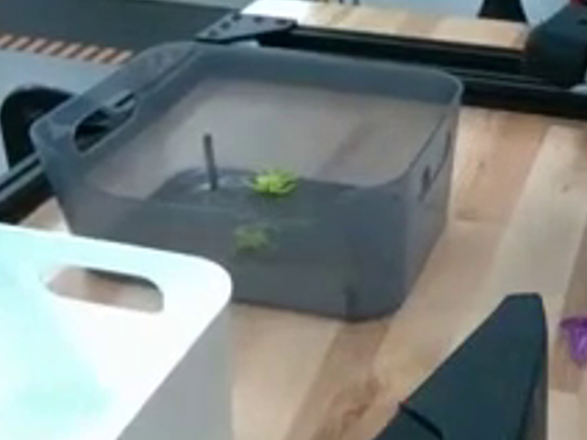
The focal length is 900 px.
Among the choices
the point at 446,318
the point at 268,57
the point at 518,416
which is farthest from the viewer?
the point at 268,57

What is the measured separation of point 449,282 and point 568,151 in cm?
16.7

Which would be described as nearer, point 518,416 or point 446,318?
point 518,416

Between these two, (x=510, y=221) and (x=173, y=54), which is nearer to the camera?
(x=510, y=221)

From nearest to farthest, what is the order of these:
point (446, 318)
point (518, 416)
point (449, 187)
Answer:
point (518, 416) < point (446, 318) < point (449, 187)

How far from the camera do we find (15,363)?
0.42m

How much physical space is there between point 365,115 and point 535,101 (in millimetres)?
139

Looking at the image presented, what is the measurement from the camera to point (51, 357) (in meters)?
0.42

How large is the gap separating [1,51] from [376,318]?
2852mm

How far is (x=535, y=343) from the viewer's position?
0.287 ft

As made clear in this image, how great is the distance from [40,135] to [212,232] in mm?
103

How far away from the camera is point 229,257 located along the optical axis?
463 mm

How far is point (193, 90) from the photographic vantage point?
2.036 feet

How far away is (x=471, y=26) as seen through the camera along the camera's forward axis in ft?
2.48

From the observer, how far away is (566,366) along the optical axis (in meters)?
0.41

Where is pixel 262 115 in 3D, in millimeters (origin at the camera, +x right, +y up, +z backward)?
(-17, 69, -610)

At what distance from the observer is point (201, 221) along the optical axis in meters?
0.46

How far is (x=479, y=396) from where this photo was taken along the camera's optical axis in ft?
0.25

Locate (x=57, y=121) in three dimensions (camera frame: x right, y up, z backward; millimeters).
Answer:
(-117, 51, -501)

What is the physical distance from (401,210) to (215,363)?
12.1 centimetres

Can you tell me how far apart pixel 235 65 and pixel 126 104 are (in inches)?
3.41

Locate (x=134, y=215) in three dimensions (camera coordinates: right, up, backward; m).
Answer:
(-0.074, 0.003, -0.472)

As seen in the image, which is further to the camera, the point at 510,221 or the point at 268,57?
the point at 268,57
